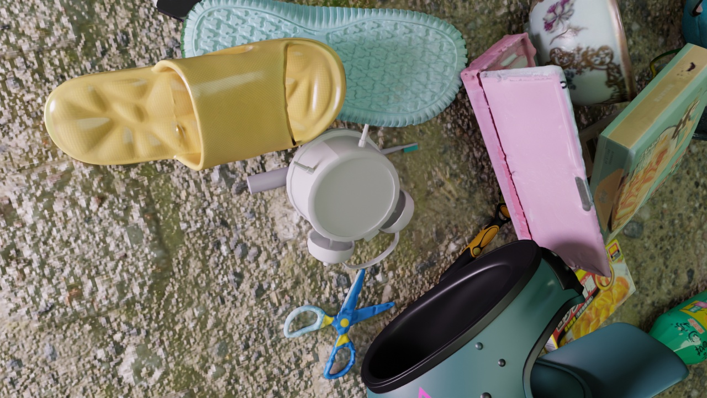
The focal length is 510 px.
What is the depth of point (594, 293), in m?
0.59
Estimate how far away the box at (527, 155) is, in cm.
50.8
